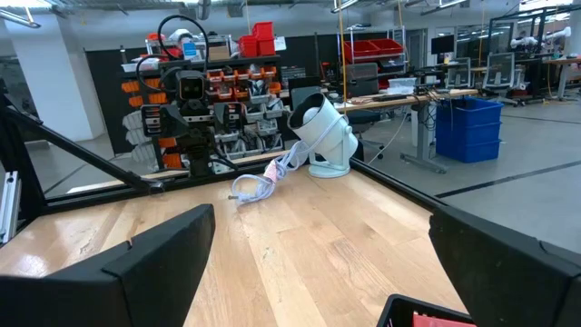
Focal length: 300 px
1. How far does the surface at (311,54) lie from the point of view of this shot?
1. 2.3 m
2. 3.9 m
2
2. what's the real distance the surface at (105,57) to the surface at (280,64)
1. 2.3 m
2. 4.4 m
1
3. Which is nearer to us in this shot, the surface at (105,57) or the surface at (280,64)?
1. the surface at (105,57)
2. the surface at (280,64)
2
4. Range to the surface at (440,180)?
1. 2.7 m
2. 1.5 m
1
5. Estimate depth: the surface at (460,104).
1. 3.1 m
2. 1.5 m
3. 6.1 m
1
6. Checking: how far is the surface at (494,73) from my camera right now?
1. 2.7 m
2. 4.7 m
2
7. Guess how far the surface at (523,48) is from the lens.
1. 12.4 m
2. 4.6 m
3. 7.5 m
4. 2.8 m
2
